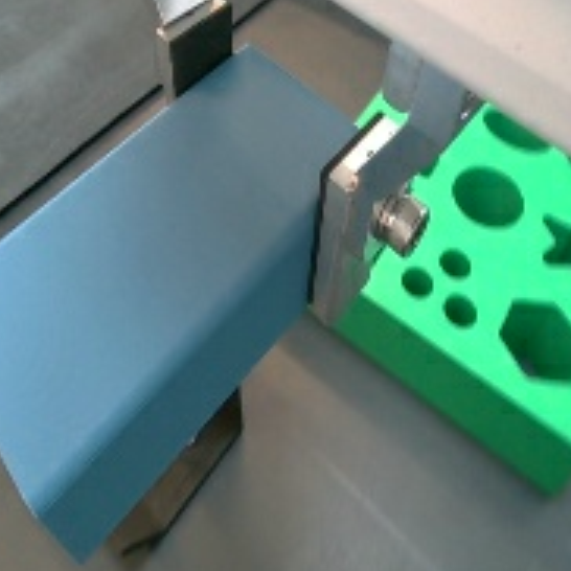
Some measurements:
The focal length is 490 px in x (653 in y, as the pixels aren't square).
> Give me the range from the camera to the point at (152,170). Measure in inches.
It's roughly 4.9 inches from the lens.
> How far does the point at (274,224) lie from the point of view of this shot? Measure in inches.
It's 4.7 inches away.
> For my depth test, please say which of the point at (519,252) and the point at (283,95) is the farther object.
The point at (519,252) is further away.
> Camera distance of the point at (265,409)? Measure in inches.
About 14.1 inches from the camera.
> If I drew a straight line from the point at (283,95) to the point at (145,547), how long would it be? Measure in inches.
Looks like 10.0 inches.
